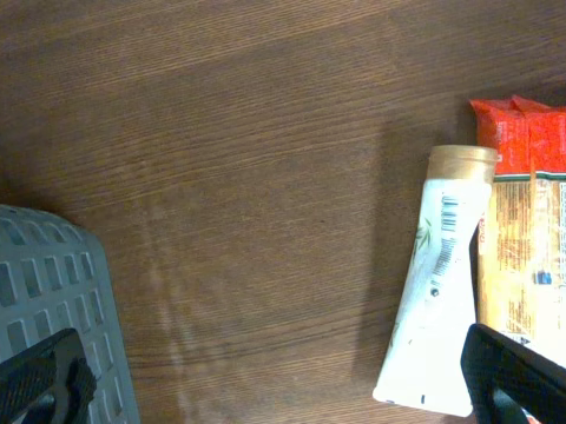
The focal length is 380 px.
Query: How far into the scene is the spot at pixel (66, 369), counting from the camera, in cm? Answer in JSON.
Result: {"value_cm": 8.7}
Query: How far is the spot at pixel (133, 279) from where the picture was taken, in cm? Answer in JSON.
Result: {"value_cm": 35.9}
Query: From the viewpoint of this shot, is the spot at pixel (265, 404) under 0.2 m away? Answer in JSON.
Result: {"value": false}
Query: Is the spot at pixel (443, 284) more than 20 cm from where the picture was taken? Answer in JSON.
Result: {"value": true}
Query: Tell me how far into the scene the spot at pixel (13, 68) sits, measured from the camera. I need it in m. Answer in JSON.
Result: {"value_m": 0.373}
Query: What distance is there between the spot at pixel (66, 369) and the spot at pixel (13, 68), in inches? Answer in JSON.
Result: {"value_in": 15.8}
